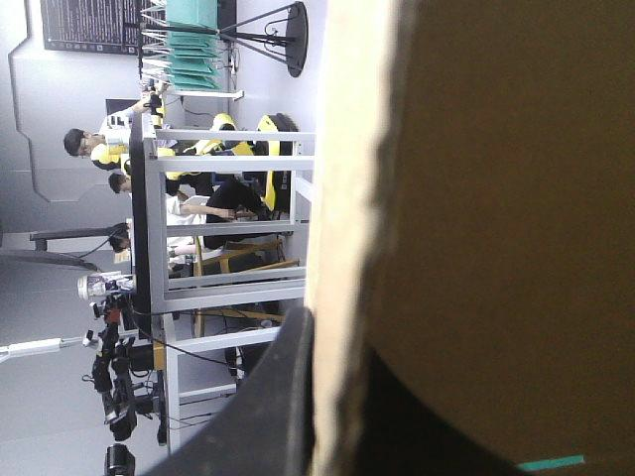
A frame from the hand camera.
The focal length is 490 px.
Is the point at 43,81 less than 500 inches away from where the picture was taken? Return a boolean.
True
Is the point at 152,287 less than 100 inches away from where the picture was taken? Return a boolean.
True
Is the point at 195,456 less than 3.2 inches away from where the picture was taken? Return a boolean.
True
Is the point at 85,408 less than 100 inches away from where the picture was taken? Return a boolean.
False
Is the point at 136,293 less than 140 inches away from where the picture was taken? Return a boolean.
True
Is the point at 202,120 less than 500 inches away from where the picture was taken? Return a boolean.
True
